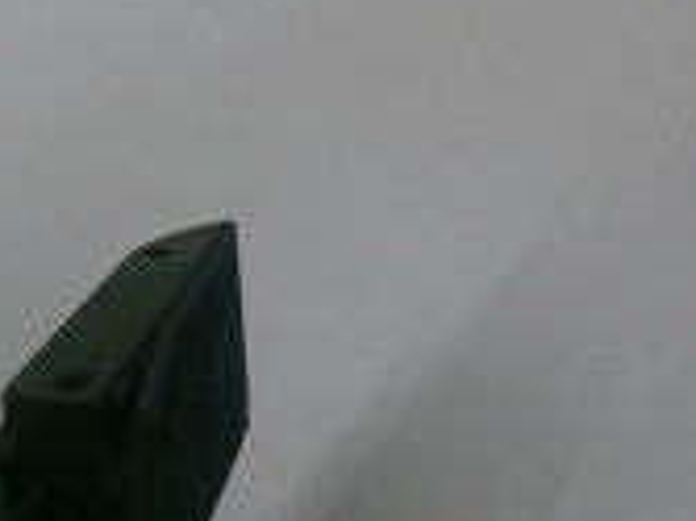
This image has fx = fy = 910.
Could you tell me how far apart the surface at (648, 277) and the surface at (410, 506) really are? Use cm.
~6.0 centimetres.
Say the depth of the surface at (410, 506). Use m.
~0.137 metres.
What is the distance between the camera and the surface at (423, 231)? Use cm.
~16.2 centimetres.
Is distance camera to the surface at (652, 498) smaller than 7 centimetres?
No.
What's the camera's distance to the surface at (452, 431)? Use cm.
~14.3 centimetres.
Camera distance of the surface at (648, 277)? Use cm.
~15.9 centimetres.
